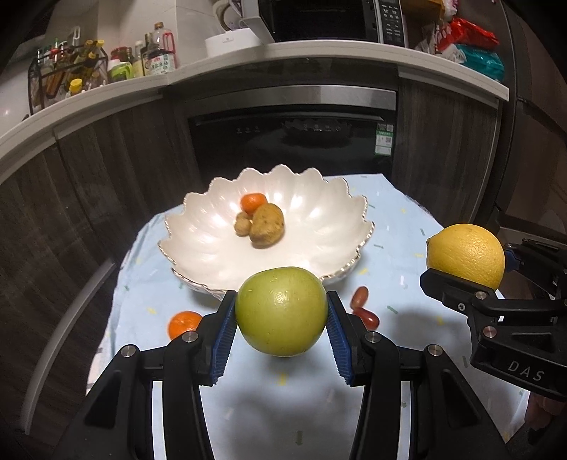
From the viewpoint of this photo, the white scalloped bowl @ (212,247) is 32.1 cm away.
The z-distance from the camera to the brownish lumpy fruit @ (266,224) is 30.7 cm.
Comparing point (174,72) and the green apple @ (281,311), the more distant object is point (174,72).
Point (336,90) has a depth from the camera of 41.4 cm.
